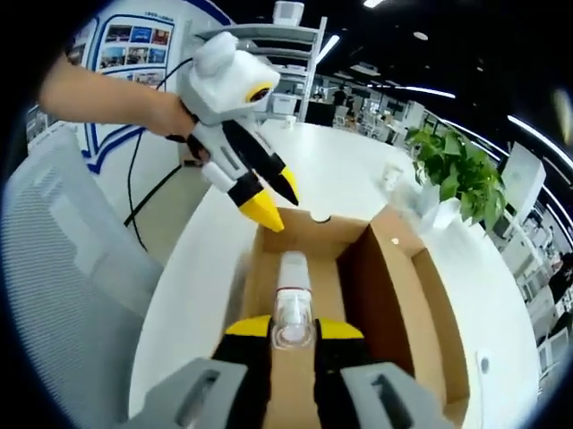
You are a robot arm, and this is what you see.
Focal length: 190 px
Question: I need to know if pixel 325,187 is closer than 28 inches to the camera. Write 1 for yes and 0 for no.
Answer: 1

Question: Depth estimate for pixel 382,146, please. Answer in inches. Just the number.
Answer: 49.3

Question: Identify whichever of pixel 296,391 and pixel 181,151 lies farther from the camera.
Answer: pixel 181,151

Question: Distance from pixel 181,151 to pixel 354,153? Answer in inches. Just the number.
Answer: 83.0

Question: Quick one: depth of pixel 447,281? Answer in inches. Just the number.
Answer: 12.4

